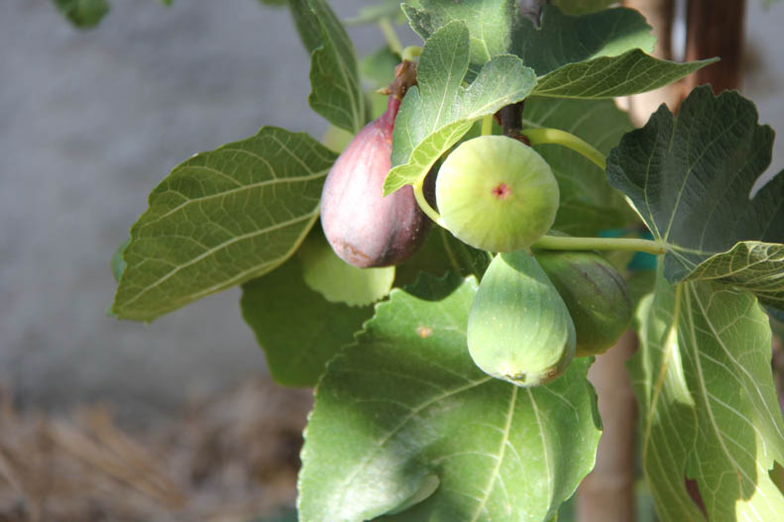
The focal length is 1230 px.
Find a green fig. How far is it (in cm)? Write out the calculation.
Position in the image: (519, 323)
Opposite edges: (504, 254), (533, 385)
Apparent span = √((533 - 504)² + (385 - 254)²) = 134 px
Physical span ≈ 4.3 cm
Distance from the camera = focal length × physical span / apparent span = 1230 × 4.3 / 134 = 39.5 cm
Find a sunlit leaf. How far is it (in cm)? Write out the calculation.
Position in the image: (222, 221)
Opposite edges: (111, 308), (321, 146)
Apparent span = √((321 - 111)² + (308 - 146)²) = 265 px
Physical span ≈ 10.5 cm
Distance from the camera = focal length × physical span / apparent span = 1230 × 10.5 / 265 = 48.7 cm
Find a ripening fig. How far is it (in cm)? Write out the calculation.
Position in the image: (367, 204)
Opposite edges: (375, 265), (389, 99)
Apparent span = √((389 - 375)² + (265 - 99)²) = 167 px
Physical span ≈ 6.1 cm
Distance from the camera = focal length × physical span / apparent span = 1230 × 6.1 / 167 = 44.9 cm
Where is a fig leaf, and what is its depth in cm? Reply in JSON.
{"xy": [724, 211], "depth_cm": 47.3}
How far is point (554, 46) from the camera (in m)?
0.464
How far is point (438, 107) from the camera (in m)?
0.404
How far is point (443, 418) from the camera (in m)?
0.464
